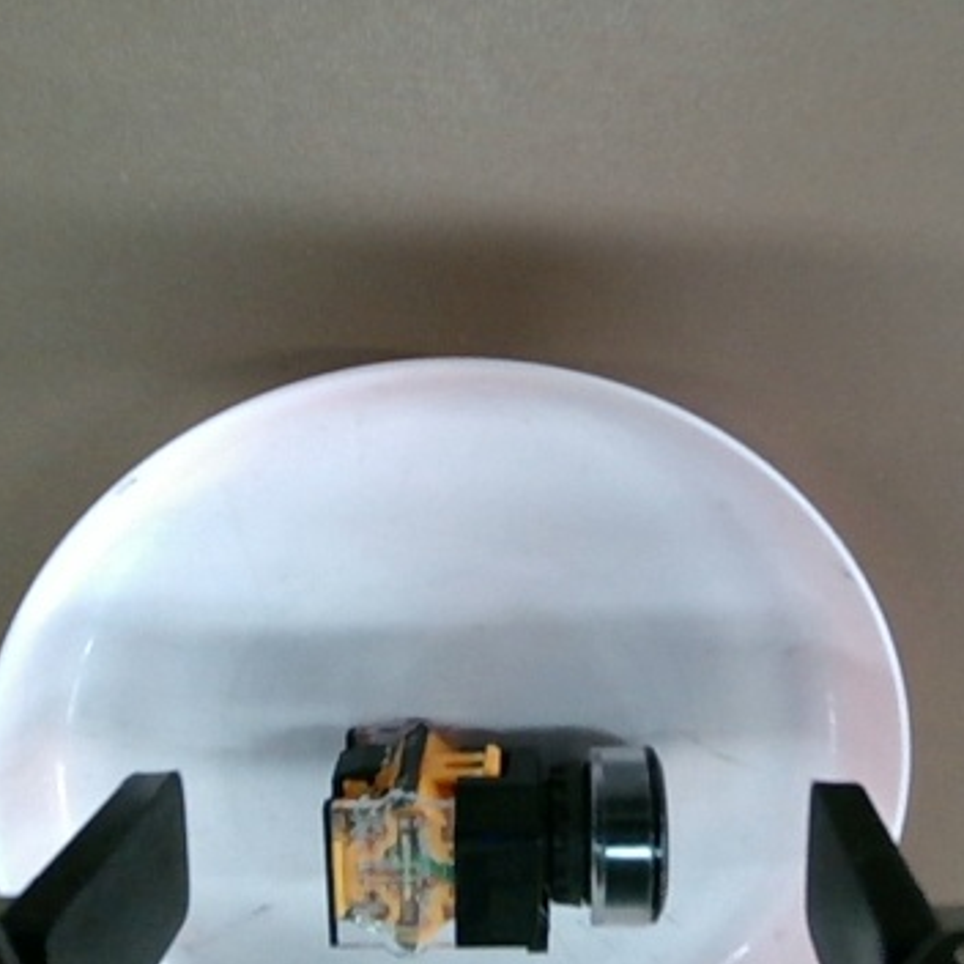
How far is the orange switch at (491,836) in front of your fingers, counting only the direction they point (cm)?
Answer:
3.6 cm.
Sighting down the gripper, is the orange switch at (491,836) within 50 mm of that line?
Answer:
Yes.
